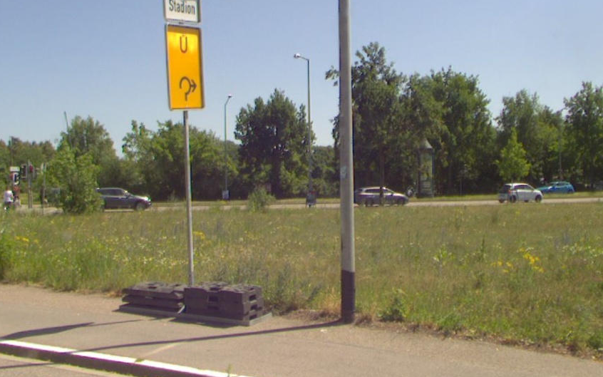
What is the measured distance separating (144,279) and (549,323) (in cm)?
515

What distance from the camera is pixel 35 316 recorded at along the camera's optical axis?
7.96m

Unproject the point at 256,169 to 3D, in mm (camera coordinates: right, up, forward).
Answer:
(-4636, 1862, 71968)

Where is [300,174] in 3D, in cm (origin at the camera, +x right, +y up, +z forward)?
(-17, 155, 7982)

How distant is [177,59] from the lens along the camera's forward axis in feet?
25.1

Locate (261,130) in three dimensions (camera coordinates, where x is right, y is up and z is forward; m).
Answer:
(-4.07, 5.65, 70.05)

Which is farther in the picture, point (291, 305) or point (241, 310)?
point (291, 305)

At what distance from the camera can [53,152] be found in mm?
33224

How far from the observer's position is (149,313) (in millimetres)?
8017

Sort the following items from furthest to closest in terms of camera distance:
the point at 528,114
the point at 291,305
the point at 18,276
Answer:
1. the point at 528,114
2. the point at 18,276
3. the point at 291,305

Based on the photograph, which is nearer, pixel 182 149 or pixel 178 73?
pixel 178 73

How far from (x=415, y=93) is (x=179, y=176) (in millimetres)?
36258

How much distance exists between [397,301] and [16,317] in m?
4.39

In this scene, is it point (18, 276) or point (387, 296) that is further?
point (18, 276)

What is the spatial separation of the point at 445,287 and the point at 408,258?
4185mm

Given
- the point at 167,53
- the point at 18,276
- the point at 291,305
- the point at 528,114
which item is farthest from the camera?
the point at 528,114

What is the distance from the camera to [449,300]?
7562 mm

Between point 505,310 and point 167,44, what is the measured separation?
441cm

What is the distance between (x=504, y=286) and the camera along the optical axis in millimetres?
8460

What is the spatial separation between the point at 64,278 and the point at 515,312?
6.12 meters

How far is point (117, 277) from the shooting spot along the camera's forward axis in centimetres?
951

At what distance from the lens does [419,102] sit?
46.0 meters

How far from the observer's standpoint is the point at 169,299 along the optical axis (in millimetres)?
7873
